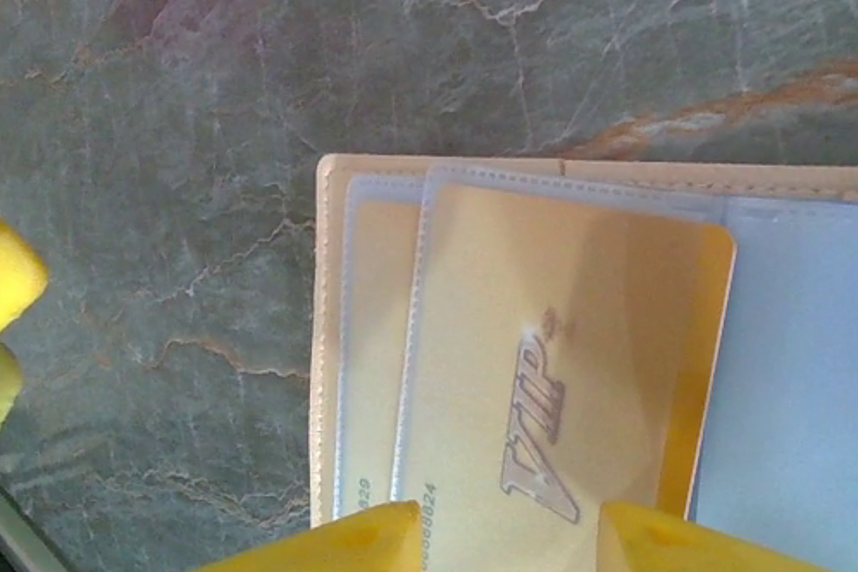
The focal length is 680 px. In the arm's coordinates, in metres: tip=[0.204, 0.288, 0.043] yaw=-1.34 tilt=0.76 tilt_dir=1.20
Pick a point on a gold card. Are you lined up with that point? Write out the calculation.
Gold card: at (562, 345)
Spot straight below the gripper: (587, 492)
Gap right in the image ≈ -0.005 m
Gap up in the image ≈ 0.024 m
Image right, in the arm's axes = (cos(yaw), sin(yaw)) = (cos(-1.34), sin(-1.34)) = (0.229, -0.973)
Image up, in the arm's axes = (-sin(yaw), cos(yaw)) = (0.973, 0.229)
Move = gap right × image right + gap up × image up = -0.005 × (0.229, -0.973) + 0.024 × (0.973, 0.229) = (0.022, 0.010) m
Target = tip + move = (0.204, 0.288) + (0.022, 0.010) = (0.226, 0.298) m
Length of the move = √(0.022² + 0.010²) = 0.024 m
Lined up (within 0.02 m)? 0.024 ≥ 0.02, so no
